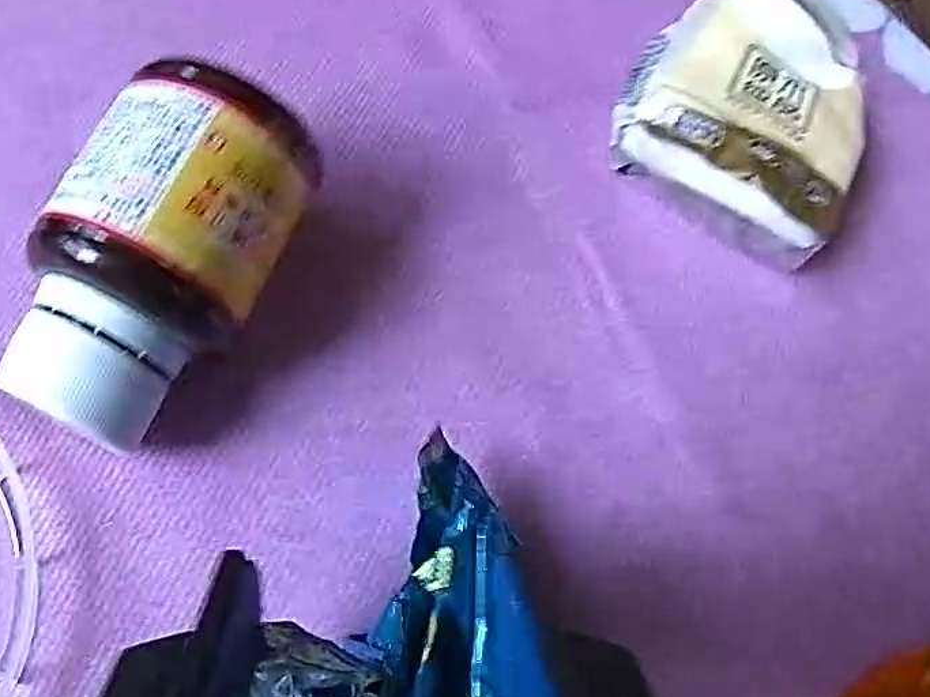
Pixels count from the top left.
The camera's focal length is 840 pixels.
Query: Which way should the camera pan to bring the jar to the middle of the frame: left or right?
Result: Left
Query: If the jar were pushed sideways toward the image's middle, would it go left or right?
Result: Right
